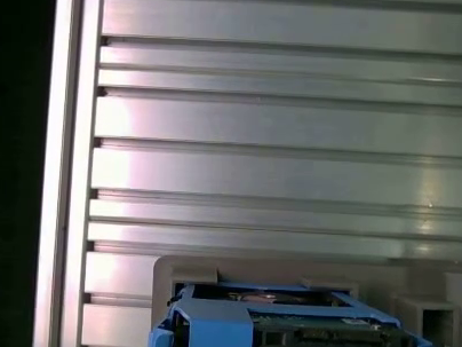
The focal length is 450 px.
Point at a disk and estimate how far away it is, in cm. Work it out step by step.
Location: (318, 339)
Edges: (153, 329), (431, 343)
Size in the image = √((431 - 153)² + (343 - 329)²) = 278 px
True size ≈ 11.6 cm
Distance from the camera = focal length · true size / size in the image = 450 · 11.6 / 278 = 18.8 cm
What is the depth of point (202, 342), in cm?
18.4
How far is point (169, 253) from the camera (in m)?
0.344
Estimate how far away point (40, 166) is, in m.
1.129
